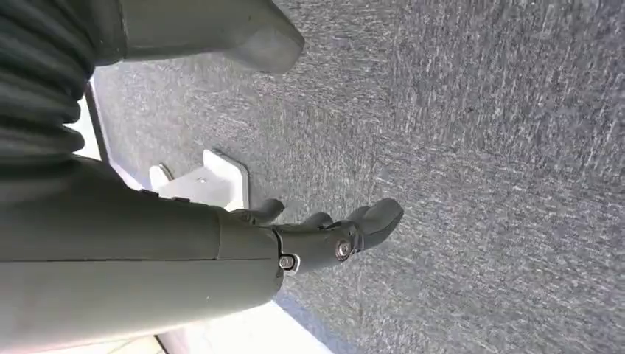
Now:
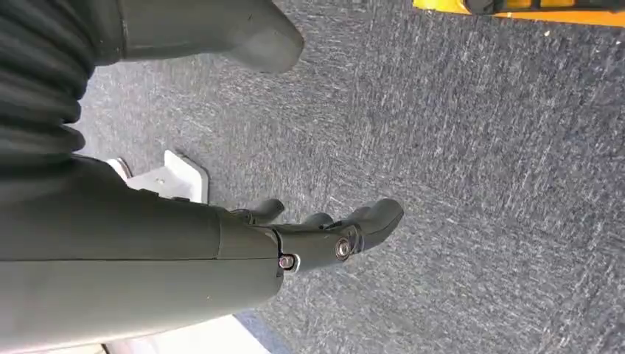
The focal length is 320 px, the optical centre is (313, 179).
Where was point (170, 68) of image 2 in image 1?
[201, 68]
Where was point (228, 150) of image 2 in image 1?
[265, 142]
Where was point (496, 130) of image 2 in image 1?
[568, 79]
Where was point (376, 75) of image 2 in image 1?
[418, 39]
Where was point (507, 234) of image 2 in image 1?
[590, 197]
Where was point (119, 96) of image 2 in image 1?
[155, 104]
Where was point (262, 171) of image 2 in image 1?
[302, 159]
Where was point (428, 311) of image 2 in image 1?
[497, 291]
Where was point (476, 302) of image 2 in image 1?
[555, 277]
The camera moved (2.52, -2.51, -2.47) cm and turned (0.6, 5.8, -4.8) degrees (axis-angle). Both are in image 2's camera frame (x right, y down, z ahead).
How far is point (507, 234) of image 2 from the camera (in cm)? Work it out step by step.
In image 1: (590, 197)
Lens distortion: small
Without the rotation = (590, 197) rotated by (-0.6, -5.8, 4.8) degrees = (536, 219)
Parallax in x = 536 - 507 = 29 px
Pixels from centre = 536 - 313 = 223 px
Depth = (focal length * move right - pixels from centre * move ahead) / parallax = (320 * 2.52 - 223 * (-2.47)) / 29 = (806.4 - (-550.81)) / 29 = 1357.21 / 29 = 46.8 cm
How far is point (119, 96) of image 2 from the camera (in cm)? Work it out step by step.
In image 1: (155, 104)
Lens distortion: small
Without the rotation = (155, 104) rotated by (-0.6, -5.8, 4.8) degrees = (120, 88)
Parallax in y = 88 - 96 = -8 px, too small to triangulate
Estimated depth: about 128.8 cm
